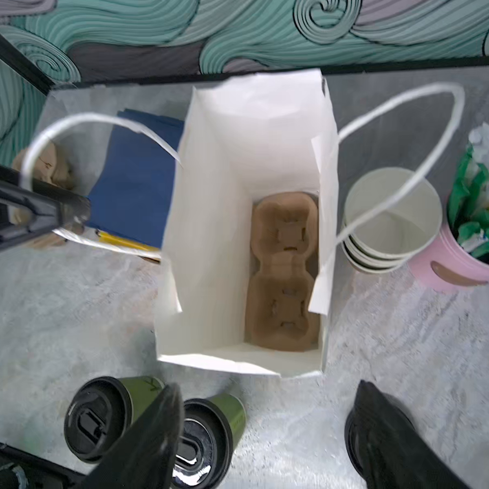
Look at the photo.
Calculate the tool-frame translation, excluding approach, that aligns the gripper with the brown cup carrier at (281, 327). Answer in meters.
To center the brown cup carrier at (281, 327) on the tool axis, the gripper moves 0.026 m right and 0.208 m down.

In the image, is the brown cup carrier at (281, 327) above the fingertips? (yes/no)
Yes.

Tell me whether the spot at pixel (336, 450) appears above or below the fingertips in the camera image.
In the camera image, the spot at pixel (336, 450) is below the fingertips.

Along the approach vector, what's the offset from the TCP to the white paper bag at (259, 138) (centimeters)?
24.7 cm.

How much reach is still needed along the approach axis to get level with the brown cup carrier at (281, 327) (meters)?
The brown cup carrier at (281, 327) is 0.254 m ahead.

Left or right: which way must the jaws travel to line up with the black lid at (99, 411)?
From what I can see, left.

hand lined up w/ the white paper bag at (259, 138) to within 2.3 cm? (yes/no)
no

